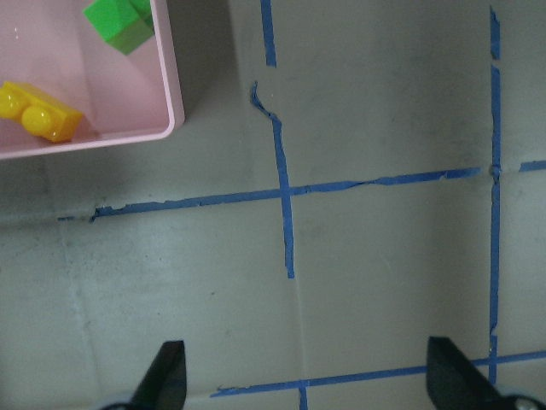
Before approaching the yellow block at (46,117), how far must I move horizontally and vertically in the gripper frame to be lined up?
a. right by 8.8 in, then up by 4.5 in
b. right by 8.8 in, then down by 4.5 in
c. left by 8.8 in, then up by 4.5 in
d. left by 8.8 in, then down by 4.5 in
c.
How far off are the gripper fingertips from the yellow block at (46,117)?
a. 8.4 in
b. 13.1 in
b.
